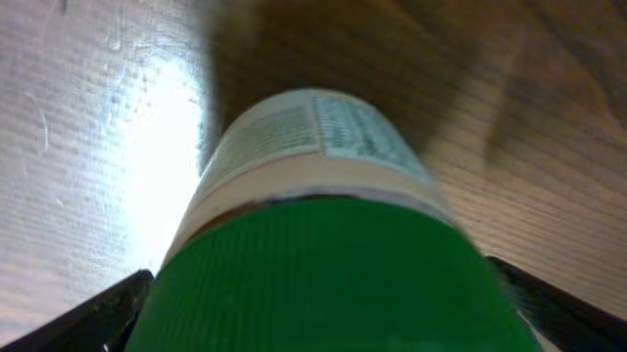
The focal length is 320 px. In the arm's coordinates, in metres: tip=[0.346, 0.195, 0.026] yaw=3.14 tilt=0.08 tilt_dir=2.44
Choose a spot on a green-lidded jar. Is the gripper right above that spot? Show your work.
Green-lidded jar: at (325, 262)
Spot straight below the gripper: (305, 220)
Gap right in the picture ≈ 0.001 m
Gap up in the picture ≈ 0.041 m (measured parallel to the ground, though from here the point appears below the landing spot)
Picture right, in the arm's axes = (cos(yaw), sin(yaw)) = (cos(3.14), sin(3.14)) = (-1.000, 0.002)
Picture up, in the arm's axes = (-sin(yaw), cos(yaw)) = (-0.002, -1.000)
Move = gap right × picture right + gap up × picture up = 0.001 × (-1.000, 0.002) + 0.041 × (-0.002, -1.000) = (-0.001, -0.041) m
Target = tip + move = (0.346, 0.195) + (-0.001, -0.041) = (0.345, 0.154) m
Length of the move = √((-0.001)² + (-0.041)²) = 0.041 m
Lined up (within 0.02 m)? 0.041 ≥ 0.02, so no
